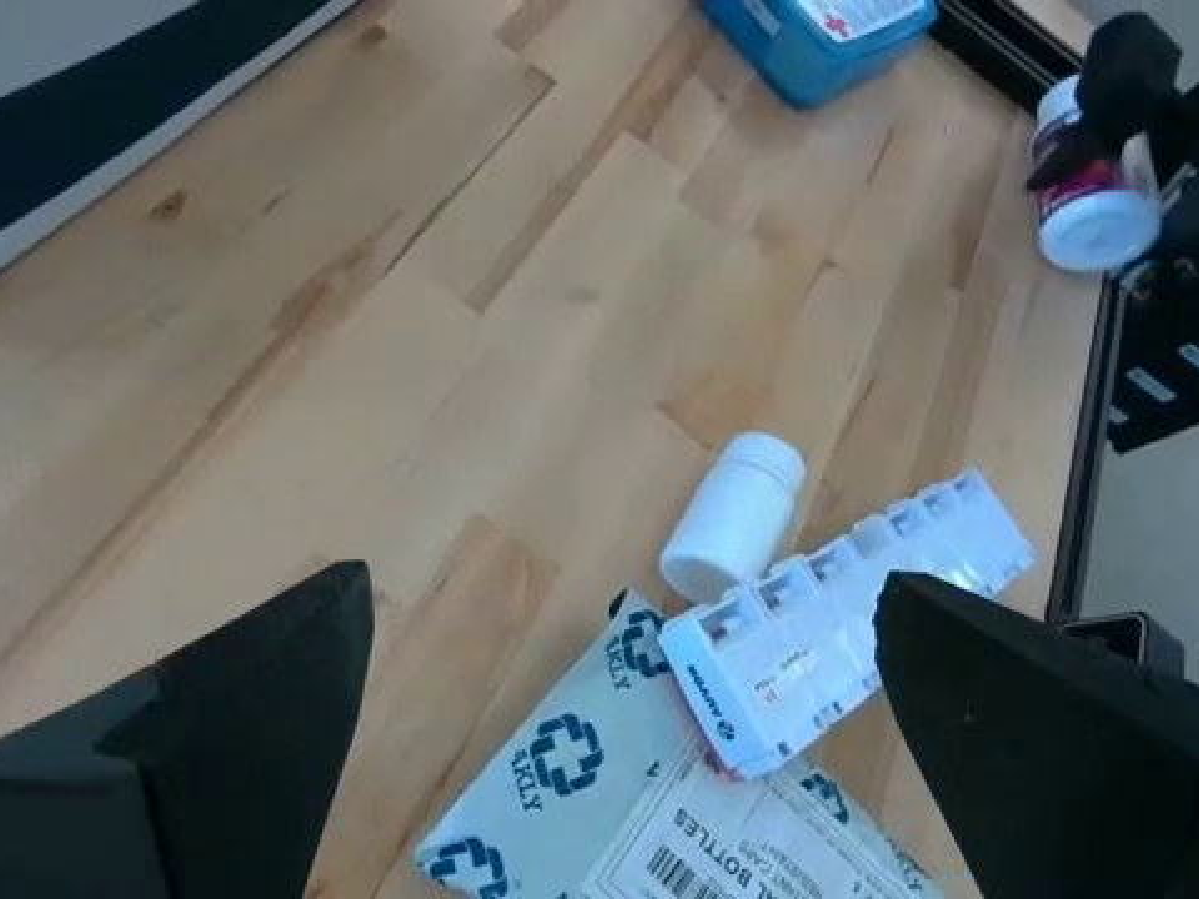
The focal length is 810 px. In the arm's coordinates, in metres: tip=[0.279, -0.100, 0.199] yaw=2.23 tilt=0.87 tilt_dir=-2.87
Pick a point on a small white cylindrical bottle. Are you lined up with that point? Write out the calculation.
Small white cylindrical bottle: at (730, 510)
Going straight down, the gripper lands at: (344, 741)
Error right in the picture ≈ 0.139 m
Error up in the picture ≈ 0.091 m
Picture right, in the arm's axes = (cos(yaw), sin(yaw)) = (cos(2.23), sin(2.23)) = (-0.612, 0.790)
Picture up, in the arm's axes = (-sin(yaw), cos(yaw)) = (-0.790, -0.612)
Move = error right × picture right + error up × picture up = 0.139 × (-0.612, 0.790) + 0.091 × (-0.790, -0.612) = (-0.157, 0.054) m
New position = tip + move = (0.279, -0.100) + (-0.157, 0.054) = (0.122, -0.046) m
Length of the move = √((-0.157)² + 0.054²) = 0.166 m
Lined up (within 0.02 m)? 0.166 ≥ 0.02, so no
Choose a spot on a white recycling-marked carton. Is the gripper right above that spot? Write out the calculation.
White recycling-marked carton: at (595, 800)
Going straight down, the gripper lands at: (344, 741)
Error right in the picture ≈ 0.073 m
Error up in the picture ≈ -0.020 m
Picture right, in the arm's axes = (cos(yaw), sin(yaw)) = (cos(2.23), sin(2.23)) = (-0.612, 0.790)
Picture up, in the arm's axes = (-sin(yaw), cos(yaw)) = (-0.790, -0.612)
Move = error right × picture right + error up × picture up = 0.073 × (-0.612, 0.790) + (-0.020) × (-0.790, -0.612) = (-0.029, 0.070) m
New position = tip + move = (0.279, -0.100) + (-0.029, 0.070) = (0.250, -0.030) m
Length of the move = √((-0.029)² + 0.070²) = 0.076 m
Lined up (within 0.02 m)? 0.076 ≥ 0.02, so no
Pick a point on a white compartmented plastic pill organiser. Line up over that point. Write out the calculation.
White compartmented plastic pill organiser: at (843, 623)
Going straight down, the gripper lands at: (344, 741)
Error right in the picture ≈ 0.167 m
Error up in the picture ≈ 0.041 m
Picture right, in the arm's axes = (cos(yaw), sin(yaw)) = (cos(2.23), sin(2.23)) = (-0.612, 0.790)
Picture up, in the arm's axes = (-sin(yaw), cos(yaw)) = (-0.790, -0.612)
Move = error right × picture right + error up × picture up = 0.167 × (-0.612, 0.790) + 0.041 × (-0.790, -0.612) = (-0.135, 0.107) m
New position = tip + move = (0.279, -0.100) + (-0.135, 0.107) = (0.144, 0.007) m
Length of the move = √((-0.135)² + 0.107²) = 0.172 m
Lined up before the move (within 0.02 m)? 0.172 ≥ 0.02, so no
